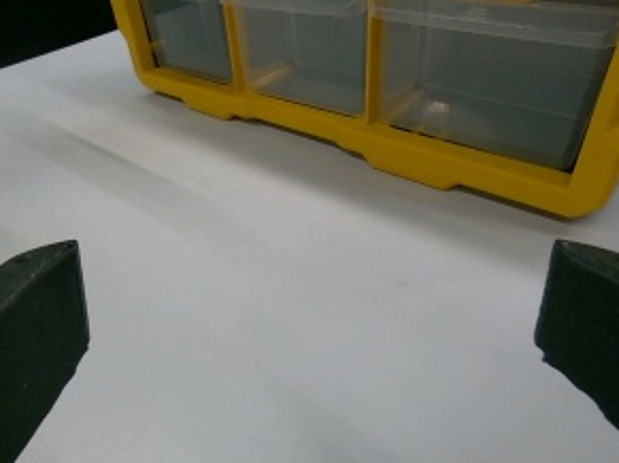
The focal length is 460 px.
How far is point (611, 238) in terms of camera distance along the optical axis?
23.8 centimetres

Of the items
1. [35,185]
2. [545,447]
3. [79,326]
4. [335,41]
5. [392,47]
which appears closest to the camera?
[79,326]

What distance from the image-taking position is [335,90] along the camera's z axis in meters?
0.309

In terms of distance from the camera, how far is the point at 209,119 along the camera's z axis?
14.97 inches

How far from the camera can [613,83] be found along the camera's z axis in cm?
20.3

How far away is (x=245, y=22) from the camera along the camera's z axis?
1.064 ft

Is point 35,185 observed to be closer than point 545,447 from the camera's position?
No

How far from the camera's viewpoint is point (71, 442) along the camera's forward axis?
16.4cm

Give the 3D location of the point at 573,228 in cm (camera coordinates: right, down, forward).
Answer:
(13.3, -0.2, 24.5)

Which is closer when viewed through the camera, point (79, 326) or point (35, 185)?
point (79, 326)

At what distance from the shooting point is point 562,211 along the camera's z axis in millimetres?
240

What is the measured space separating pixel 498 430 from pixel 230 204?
18.3 cm

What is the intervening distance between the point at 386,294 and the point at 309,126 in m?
0.154

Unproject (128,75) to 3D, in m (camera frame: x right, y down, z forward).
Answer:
(-0.200, -0.173, 0.491)

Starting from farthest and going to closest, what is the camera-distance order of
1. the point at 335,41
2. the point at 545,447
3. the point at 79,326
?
the point at 335,41
the point at 545,447
the point at 79,326

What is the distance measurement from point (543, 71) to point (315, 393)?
18.2 cm

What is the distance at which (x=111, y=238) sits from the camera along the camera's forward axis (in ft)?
0.855

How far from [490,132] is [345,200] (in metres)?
0.086

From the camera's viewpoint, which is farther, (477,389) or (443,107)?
(443,107)

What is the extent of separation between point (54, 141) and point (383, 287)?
309 millimetres

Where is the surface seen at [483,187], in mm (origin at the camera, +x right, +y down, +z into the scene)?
(94, -24, 260)

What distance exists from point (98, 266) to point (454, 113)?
21.4cm

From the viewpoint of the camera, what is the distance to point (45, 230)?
27.1cm
